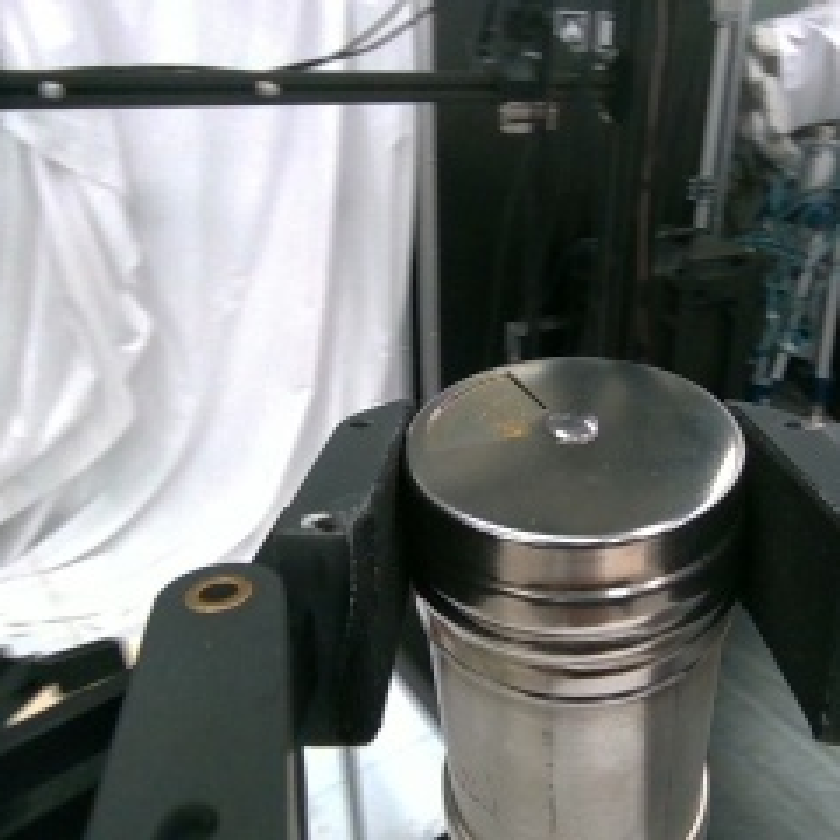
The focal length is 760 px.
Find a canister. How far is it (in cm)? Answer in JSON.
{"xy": [572, 579], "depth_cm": 7.2}
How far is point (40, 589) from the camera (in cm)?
151.7
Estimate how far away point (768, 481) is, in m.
0.086
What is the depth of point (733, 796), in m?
0.457
